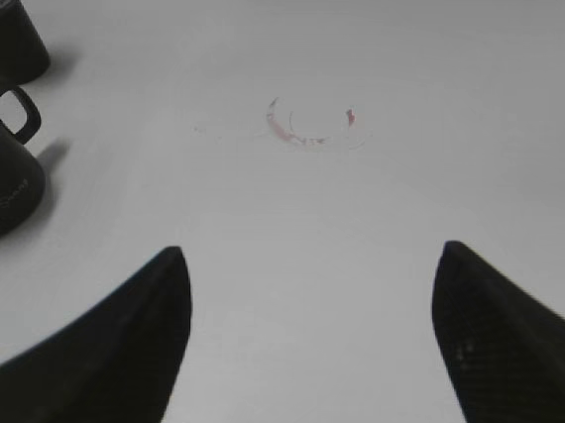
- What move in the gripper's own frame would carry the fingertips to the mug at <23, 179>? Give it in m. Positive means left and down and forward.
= 0.217, 0.079, 0.247
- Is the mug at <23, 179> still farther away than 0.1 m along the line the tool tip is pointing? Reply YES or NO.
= YES
